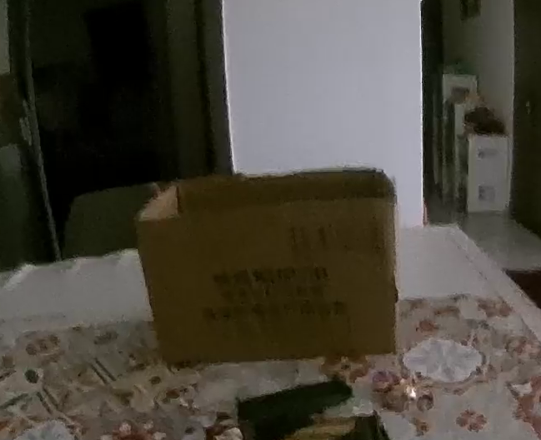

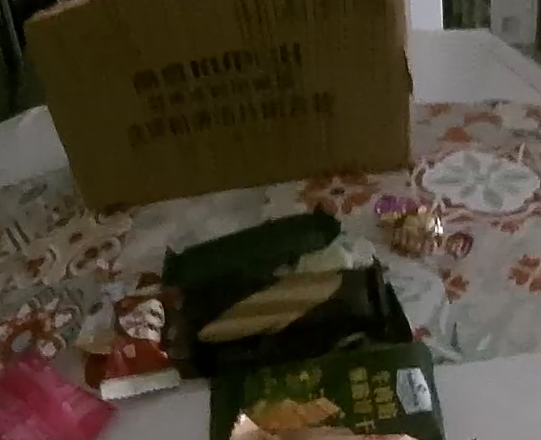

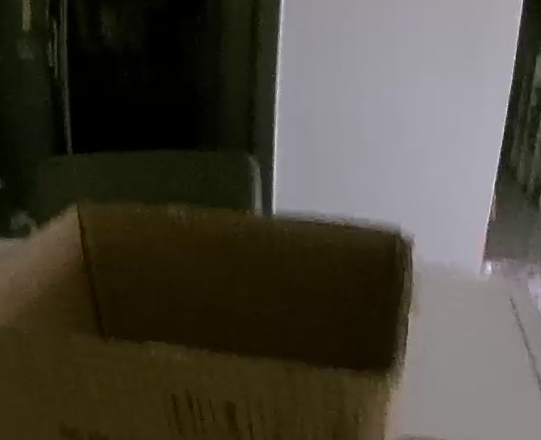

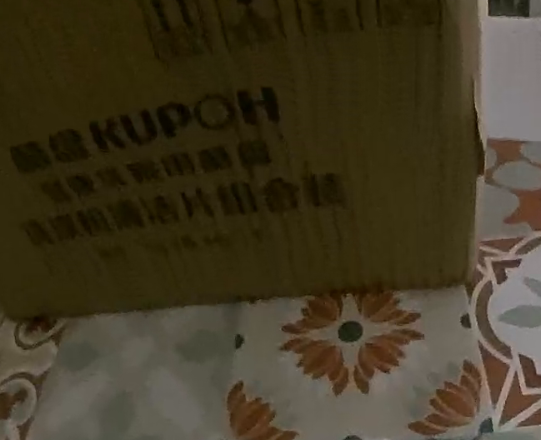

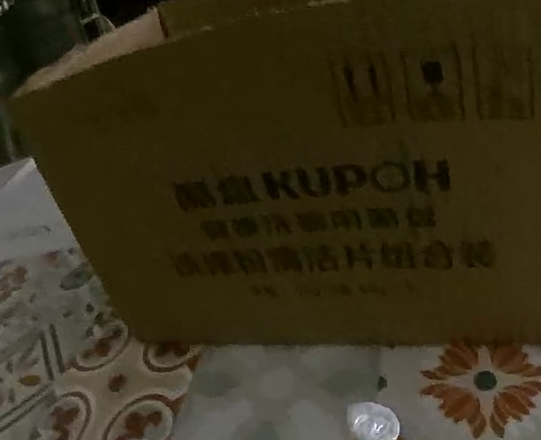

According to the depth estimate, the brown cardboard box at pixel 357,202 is 0.18 metres from the camera.
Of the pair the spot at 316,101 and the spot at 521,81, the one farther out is the spot at 316,101.
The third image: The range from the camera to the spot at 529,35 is 3.80 metres.
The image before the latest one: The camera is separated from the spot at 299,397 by 0.17 metres.
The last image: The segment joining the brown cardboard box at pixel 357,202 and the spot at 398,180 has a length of 0.02 metres.
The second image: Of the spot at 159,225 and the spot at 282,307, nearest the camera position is the spot at 282,307.
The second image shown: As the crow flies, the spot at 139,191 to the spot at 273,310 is 0.18 metres.
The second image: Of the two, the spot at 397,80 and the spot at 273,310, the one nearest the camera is the spot at 273,310.
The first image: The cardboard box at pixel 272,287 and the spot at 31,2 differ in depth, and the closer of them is the cardboard box at pixel 272,287.
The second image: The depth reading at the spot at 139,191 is 0.35 metres.
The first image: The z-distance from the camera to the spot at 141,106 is 1.76 metres.
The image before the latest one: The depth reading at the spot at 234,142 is 0.16 metres.
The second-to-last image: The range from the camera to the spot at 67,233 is 0.20 metres.
